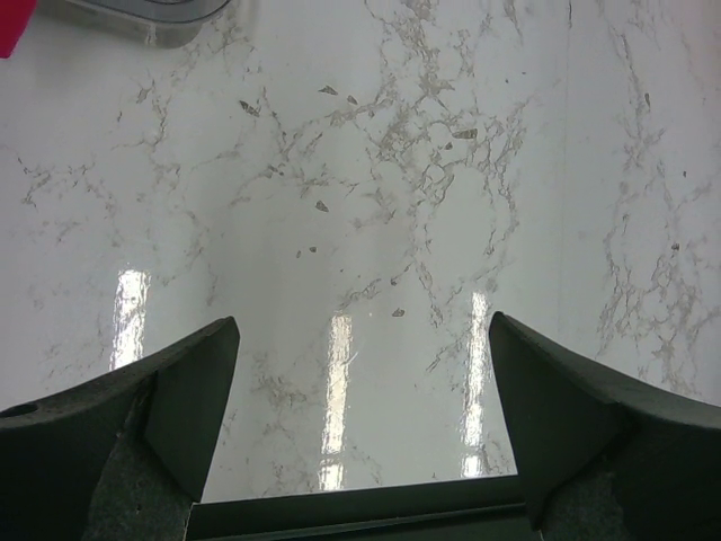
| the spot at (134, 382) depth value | 9cm |
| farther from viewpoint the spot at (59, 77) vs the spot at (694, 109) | The spot at (694, 109) |
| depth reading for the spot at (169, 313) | 30cm |
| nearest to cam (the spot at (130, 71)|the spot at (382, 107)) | The spot at (130, 71) |
